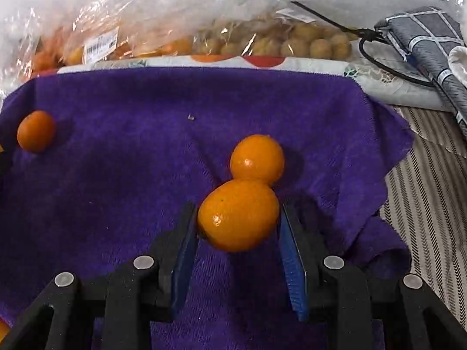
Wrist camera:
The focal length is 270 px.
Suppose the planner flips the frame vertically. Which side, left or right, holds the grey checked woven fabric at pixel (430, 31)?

right

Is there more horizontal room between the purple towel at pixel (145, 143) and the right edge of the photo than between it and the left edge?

yes

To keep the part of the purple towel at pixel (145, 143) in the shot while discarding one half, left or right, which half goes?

right

